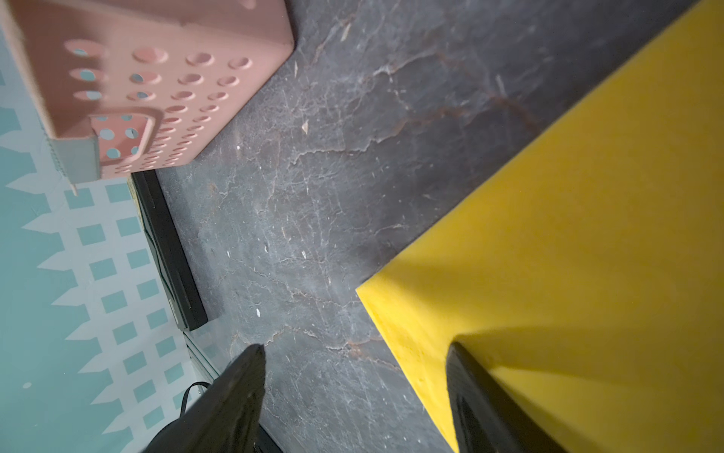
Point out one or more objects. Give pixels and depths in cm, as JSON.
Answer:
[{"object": "yellow paper", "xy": [587, 255], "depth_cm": 6.0}]

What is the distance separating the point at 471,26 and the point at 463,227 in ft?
0.173

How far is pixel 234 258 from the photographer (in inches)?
9.04

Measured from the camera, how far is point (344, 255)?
0.415 ft

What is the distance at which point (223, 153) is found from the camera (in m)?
0.194

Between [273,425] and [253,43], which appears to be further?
[273,425]

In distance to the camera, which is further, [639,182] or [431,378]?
[431,378]

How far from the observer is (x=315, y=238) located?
139 mm

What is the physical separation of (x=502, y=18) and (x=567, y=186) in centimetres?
4.2

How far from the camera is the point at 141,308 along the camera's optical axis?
0.493 meters

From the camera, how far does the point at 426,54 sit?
3.07 inches

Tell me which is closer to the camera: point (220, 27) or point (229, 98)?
point (220, 27)

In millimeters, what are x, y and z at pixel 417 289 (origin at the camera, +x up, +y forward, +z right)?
(-26, 97, 24)

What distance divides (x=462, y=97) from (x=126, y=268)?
62.6cm

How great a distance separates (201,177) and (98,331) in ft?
1.436

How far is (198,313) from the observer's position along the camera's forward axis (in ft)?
1.167

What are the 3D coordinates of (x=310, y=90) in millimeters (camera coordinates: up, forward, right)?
(54, 115, -20)

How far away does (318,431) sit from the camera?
0.196 m
